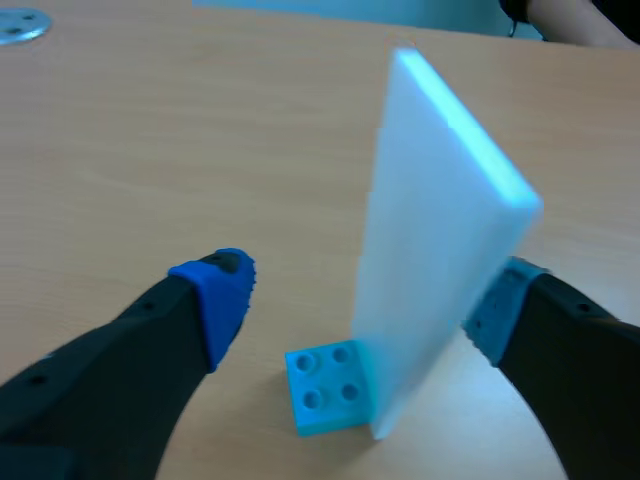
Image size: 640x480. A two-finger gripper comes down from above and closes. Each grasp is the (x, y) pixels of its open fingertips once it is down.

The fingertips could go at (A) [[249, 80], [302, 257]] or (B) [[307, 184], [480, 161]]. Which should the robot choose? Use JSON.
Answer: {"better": "B", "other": "misses"}

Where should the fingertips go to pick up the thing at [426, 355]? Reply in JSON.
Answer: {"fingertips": [[351, 126], [485, 359]]}

